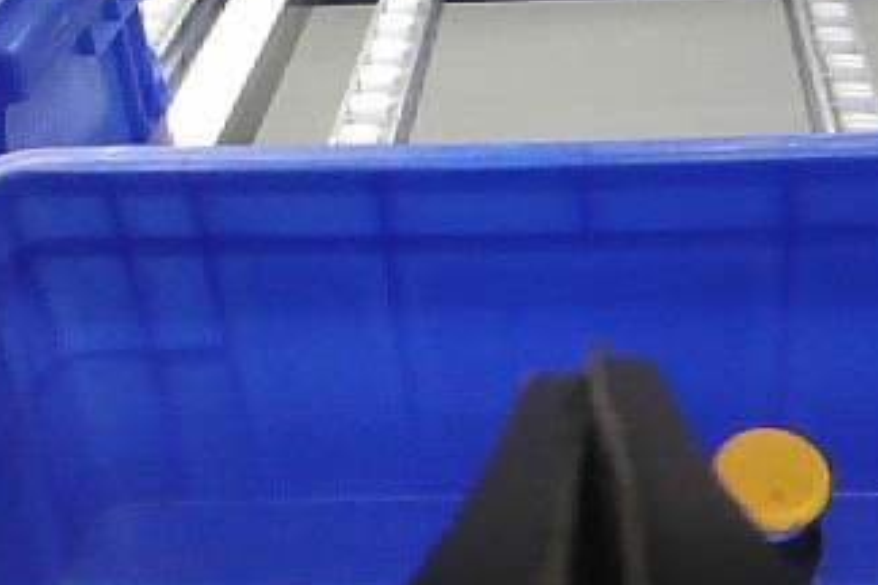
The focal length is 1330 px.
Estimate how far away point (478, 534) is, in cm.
8.6
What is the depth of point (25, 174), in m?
0.459
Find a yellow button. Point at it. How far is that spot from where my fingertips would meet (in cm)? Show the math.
Where the fingertips would meet: pixel (597, 467), depth: about 11.7 cm
Yellow button: pixel (773, 469), depth: about 43.5 cm
Forward = object depth - fingertip depth = 43.5 - 11.7 = 31.8 cm
Right of the fingertips: about 6.5 cm
Down from the fingertips: about 8.8 cm
Total distance = sqrt(forward^2 + right^2 + down^2) = sqrt(31.8^2 + 6.5^2 + 8.8^2) = 33.6 cm
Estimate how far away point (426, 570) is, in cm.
8.0
